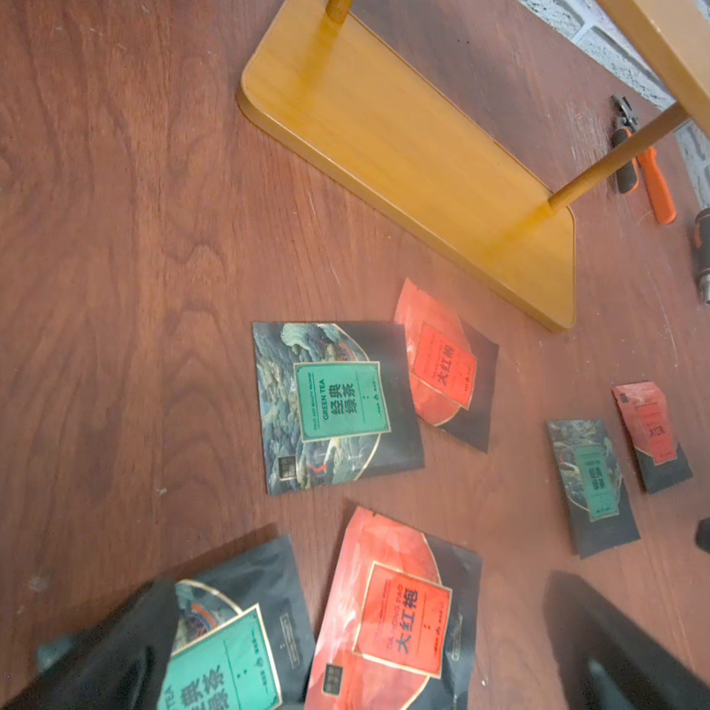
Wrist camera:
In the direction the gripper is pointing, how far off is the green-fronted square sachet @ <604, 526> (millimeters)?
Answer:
Roughly 148 millimeters.
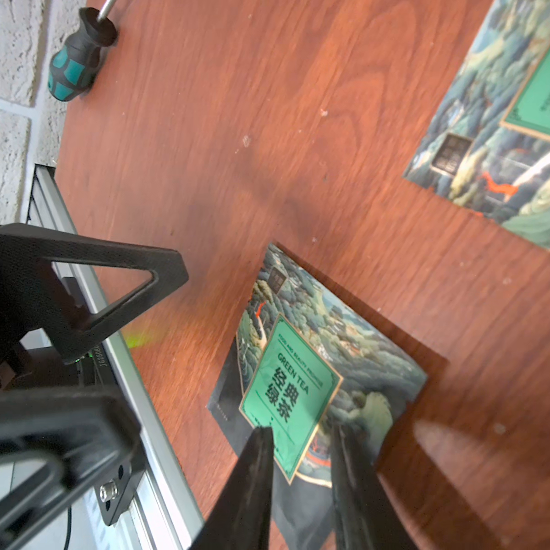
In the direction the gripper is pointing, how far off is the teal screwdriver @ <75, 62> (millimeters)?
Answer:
Roughly 241 millimeters.
